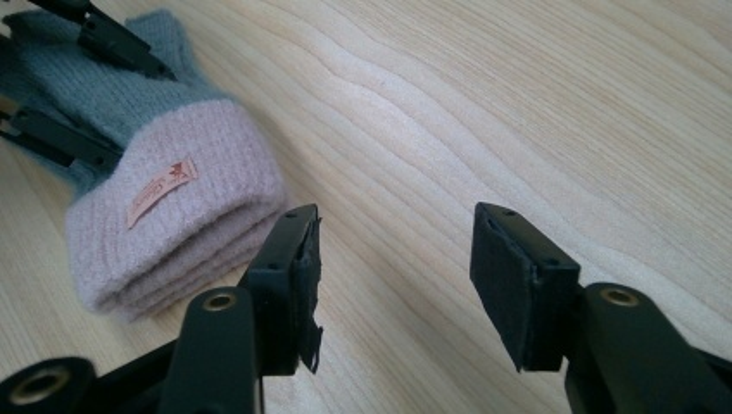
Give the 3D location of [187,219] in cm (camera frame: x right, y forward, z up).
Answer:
(-6.1, 12.8, -0.5)

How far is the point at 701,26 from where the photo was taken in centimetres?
16.9

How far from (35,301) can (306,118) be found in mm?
144

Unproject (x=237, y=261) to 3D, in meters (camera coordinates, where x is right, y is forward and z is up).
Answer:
(-0.053, 0.154, -0.023)

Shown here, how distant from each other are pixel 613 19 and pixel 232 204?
19.1 cm

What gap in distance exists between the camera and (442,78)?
0.18 m

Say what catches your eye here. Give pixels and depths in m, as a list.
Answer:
- small orange label [163,190]: 0.133 m

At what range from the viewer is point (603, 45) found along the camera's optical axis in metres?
0.17

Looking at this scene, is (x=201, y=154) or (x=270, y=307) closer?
(x=270, y=307)

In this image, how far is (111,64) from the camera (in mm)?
169

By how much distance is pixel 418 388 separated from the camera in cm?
13.5

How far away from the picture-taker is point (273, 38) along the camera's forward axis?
0.20 meters

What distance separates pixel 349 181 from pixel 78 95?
0.12 m

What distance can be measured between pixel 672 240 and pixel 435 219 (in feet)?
0.29

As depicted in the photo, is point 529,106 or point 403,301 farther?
point 529,106

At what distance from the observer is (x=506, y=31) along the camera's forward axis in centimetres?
18.1

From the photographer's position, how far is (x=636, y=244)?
14.3 cm

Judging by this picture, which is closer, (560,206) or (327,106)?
(560,206)
